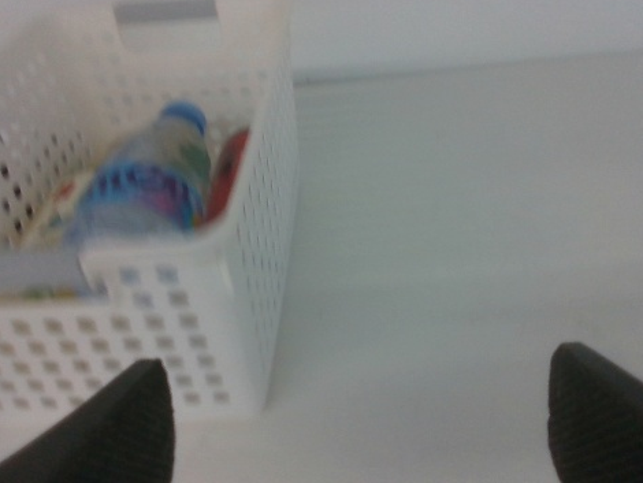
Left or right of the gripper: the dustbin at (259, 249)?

left

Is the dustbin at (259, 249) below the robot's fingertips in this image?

no

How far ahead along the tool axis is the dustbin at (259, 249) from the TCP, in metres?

0.206 metres

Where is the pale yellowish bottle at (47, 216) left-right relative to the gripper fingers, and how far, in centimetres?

left by 20.8 centimetres

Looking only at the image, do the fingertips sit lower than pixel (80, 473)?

no

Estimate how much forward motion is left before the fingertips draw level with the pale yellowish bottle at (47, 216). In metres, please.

0.302 metres

